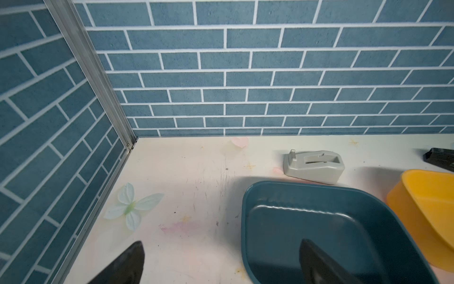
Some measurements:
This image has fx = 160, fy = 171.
Query: The dark blue tub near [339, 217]: how far in front of the fingers, along the direction the hand points? Give it in cm.
Result: I'd say 16.5 cm.
Query: hmm, the dark blue tub... left of my hand or right?
Result: Should be right.
